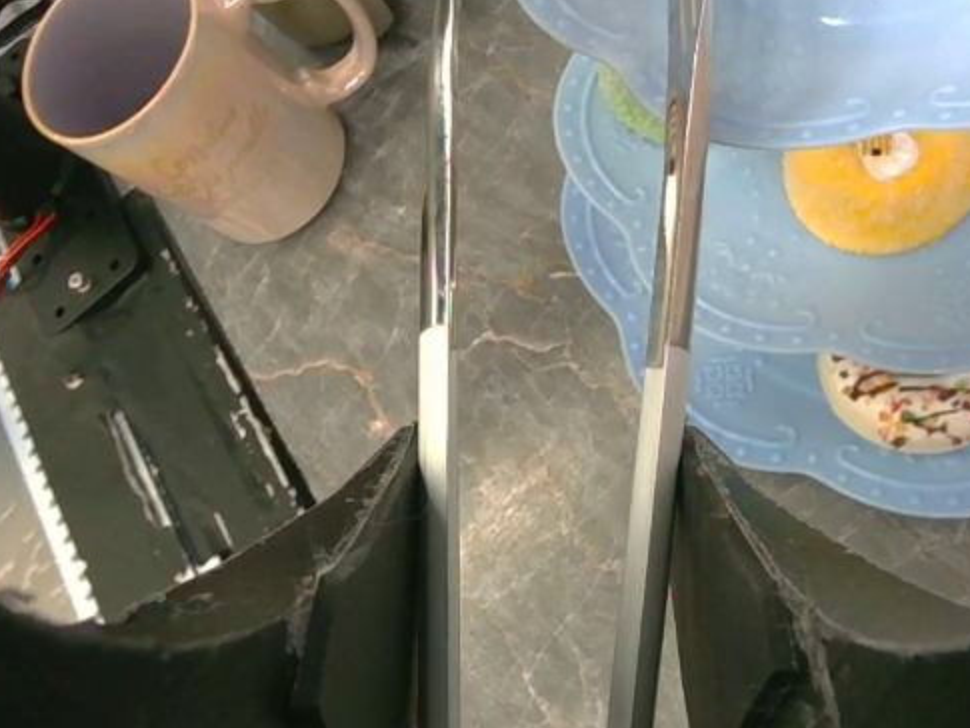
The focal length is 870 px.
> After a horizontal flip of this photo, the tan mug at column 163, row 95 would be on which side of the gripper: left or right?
right
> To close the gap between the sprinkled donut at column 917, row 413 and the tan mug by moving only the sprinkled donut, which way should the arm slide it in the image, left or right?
left
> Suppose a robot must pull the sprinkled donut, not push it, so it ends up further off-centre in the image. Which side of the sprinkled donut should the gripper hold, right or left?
right
